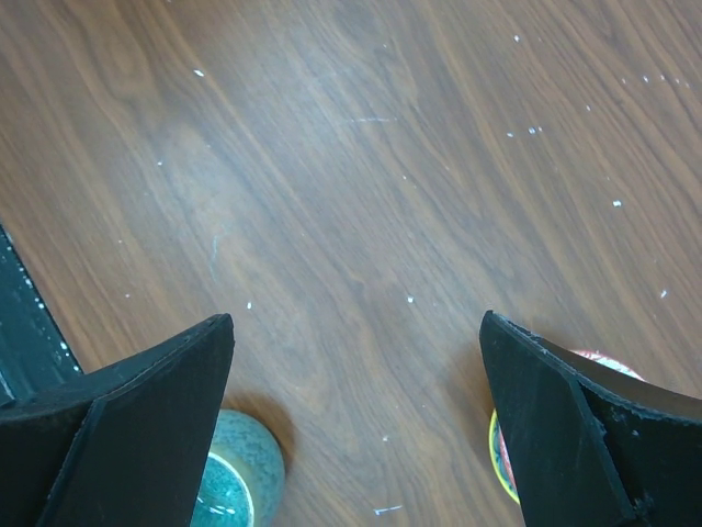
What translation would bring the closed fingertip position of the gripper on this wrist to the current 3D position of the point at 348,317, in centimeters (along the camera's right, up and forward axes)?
(-0.8, -2.3, 22.4)

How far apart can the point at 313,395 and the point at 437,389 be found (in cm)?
10.7

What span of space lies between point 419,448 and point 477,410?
0.06 m

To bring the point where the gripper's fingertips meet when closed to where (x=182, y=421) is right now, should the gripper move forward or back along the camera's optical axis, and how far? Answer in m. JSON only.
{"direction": "back", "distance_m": 0.044}

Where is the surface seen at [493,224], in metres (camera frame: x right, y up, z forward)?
(0.114, 0.039, 0.370)

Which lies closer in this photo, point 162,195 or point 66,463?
point 66,463

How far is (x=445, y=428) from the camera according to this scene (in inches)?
14.47

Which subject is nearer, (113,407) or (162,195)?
(113,407)

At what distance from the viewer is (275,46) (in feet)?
1.25

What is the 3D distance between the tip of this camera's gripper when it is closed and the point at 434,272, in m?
0.23

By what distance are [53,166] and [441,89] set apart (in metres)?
0.36

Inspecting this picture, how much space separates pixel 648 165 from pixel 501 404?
340mm

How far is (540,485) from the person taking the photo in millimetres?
100

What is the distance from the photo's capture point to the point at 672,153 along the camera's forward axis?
36.4cm

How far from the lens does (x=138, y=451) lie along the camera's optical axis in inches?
3.37

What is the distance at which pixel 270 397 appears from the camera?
375 mm

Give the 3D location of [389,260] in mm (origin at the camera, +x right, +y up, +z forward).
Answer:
(26, 8, 373)

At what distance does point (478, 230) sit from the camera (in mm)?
370

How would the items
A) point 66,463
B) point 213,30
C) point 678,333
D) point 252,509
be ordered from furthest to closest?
point 213,30, point 678,333, point 252,509, point 66,463

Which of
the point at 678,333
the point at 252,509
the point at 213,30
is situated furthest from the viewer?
the point at 213,30

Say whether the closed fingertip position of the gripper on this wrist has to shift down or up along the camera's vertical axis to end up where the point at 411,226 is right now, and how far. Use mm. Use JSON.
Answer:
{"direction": "up", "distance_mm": 55}

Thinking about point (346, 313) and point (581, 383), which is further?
point (346, 313)

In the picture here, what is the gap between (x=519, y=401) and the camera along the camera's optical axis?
0.11 metres

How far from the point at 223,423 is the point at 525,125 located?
0.35m

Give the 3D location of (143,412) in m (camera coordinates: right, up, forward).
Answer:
(-0.044, -0.029, 0.087)

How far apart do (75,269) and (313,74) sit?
0.908ft

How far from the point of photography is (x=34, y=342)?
38.3 centimetres
